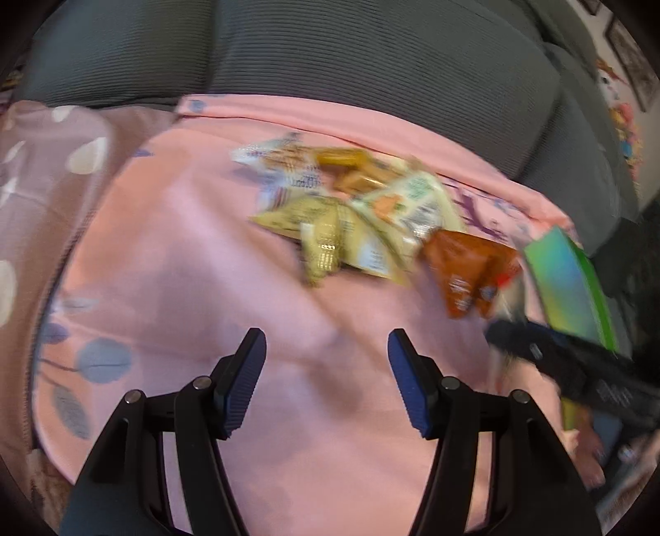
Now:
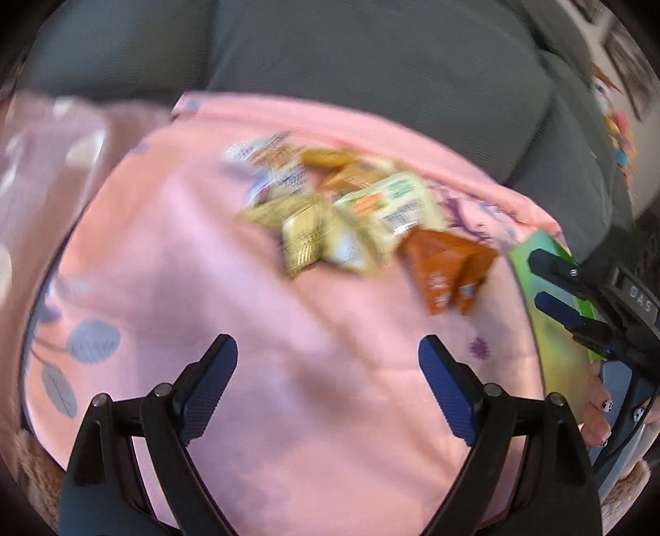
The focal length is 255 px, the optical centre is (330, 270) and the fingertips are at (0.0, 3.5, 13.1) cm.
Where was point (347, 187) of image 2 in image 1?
[365, 188]
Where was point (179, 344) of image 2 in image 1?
[191, 360]
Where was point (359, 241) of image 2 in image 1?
[381, 244]
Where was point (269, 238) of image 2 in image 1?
[286, 244]
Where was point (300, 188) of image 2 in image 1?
[318, 190]
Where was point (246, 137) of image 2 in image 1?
[255, 138]
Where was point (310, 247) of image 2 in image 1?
[331, 252]
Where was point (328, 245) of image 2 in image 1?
[350, 249]
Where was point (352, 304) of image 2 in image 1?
[371, 310]
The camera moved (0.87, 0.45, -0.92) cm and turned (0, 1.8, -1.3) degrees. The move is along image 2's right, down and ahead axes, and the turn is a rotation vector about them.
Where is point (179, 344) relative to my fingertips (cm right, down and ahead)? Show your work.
In image 1: (191, 360)
Lens distortion: too large to triangulate
Estimated depth ≈ 12.8 cm
Right of the camera ≈ -9.0 cm
Down from the camera ≈ 4.4 cm
Offset = (right, down, depth) - fingertips = (-9.0, 4.4, 12.8) - (0.0, 3.5, 13.1) = (-9.0, 0.9, -0.3) cm
Between the fingers? no
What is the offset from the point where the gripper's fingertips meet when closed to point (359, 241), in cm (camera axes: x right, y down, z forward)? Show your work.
In image 1: (381, 244)
Lens distortion: too large to triangulate
Estimated depth ≈ 19.4 cm
Right of the camera = (x - centre x) · depth / focal length = (359 - 330) · 19.4 / 255 = 2.2 cm
Down from the camera = (y - centre y) · depth / focal length = (241 - 270) · 19.4 / 255 = -2.2 cm
Offset = (right, down, depth) - fingertips = (2.2, -2.2, 19.4) - (0.0, 3.5, 13.1) = (2.2, -5.7, 6.3) cm
Between the fingers? no
